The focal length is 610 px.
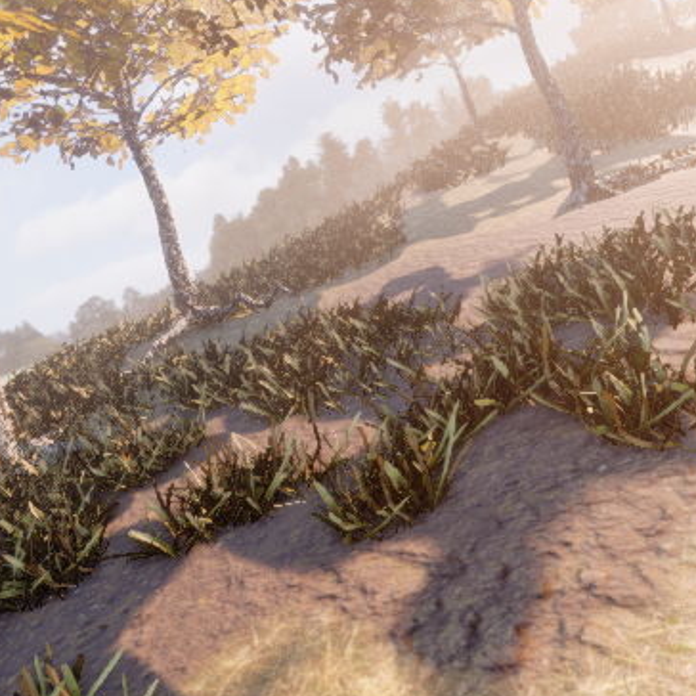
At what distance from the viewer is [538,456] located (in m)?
7.81

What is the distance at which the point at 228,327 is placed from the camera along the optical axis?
21915 millimetres

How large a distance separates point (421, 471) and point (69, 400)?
14200 millimetres

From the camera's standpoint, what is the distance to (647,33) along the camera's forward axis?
4499cm

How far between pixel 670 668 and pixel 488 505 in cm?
259

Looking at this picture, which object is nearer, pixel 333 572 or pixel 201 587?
pixel 333 572

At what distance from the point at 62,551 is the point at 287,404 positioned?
465cm

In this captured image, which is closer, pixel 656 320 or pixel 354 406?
pixel 656 320

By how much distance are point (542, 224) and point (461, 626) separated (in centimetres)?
1643

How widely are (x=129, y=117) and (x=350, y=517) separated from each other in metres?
19.7

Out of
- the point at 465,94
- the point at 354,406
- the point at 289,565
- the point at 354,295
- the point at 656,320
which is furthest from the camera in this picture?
the point at 465,94

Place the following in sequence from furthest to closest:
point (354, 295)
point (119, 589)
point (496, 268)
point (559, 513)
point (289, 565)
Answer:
point (354, 295) → point (496, 268) → point (119, 589) → point (289, 565) → point (559, 513)

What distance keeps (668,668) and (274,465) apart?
18.4ft

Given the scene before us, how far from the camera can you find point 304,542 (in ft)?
25.9

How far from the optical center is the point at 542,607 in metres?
5.64

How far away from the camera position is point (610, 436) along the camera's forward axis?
720 centimetres

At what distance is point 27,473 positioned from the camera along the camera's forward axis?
43.5 ft

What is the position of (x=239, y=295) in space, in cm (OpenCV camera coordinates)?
(-361, -182, 1998)

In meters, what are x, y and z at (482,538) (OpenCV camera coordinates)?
(1.38, 1.93, 6.74)

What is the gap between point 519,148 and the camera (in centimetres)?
3247

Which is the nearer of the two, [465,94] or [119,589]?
[119,589]

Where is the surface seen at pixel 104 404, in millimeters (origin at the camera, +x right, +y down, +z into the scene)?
(-6617, 1441, 16523)

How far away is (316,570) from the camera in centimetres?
725
